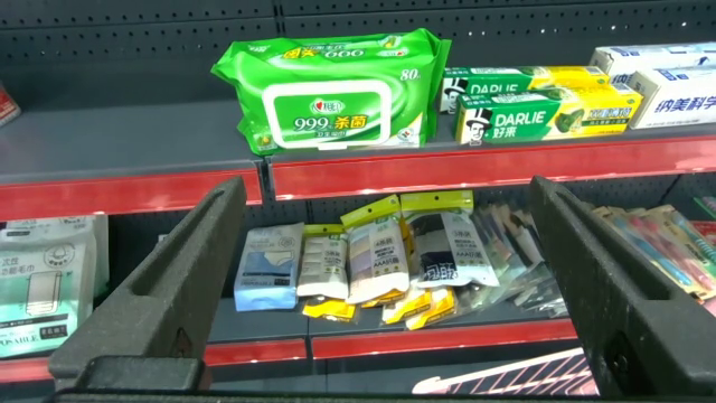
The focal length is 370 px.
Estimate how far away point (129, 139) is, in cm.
42.2
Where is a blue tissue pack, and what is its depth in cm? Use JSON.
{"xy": [264, 284], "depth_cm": 71.7}
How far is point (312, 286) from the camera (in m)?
0.72
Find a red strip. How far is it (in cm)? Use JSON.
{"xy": [148, 194], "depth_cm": 38.4}
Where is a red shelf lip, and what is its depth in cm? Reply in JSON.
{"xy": [493, 167], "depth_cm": 40.5}
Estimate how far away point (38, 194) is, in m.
0.38
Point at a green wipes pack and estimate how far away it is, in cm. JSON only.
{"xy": [337, 93], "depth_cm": 32.5}
